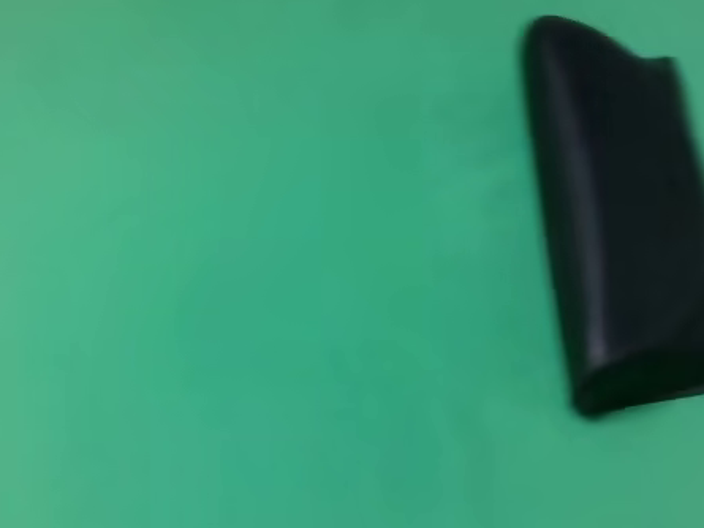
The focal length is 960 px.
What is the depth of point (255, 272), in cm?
40.3
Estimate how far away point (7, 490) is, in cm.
36.9
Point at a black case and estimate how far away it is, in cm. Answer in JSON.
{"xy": [630, 220], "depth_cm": 35.0}
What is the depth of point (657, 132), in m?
0.367
